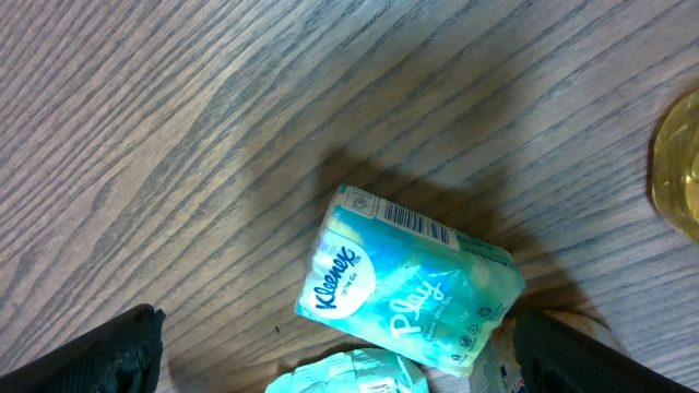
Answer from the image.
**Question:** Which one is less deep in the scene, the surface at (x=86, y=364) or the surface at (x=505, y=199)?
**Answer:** The surface at (x=86, y=364).

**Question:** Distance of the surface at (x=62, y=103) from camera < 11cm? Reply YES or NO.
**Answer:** NO.

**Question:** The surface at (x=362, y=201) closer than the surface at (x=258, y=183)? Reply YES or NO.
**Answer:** YES.

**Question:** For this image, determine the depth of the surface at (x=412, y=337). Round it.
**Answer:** 14cm.

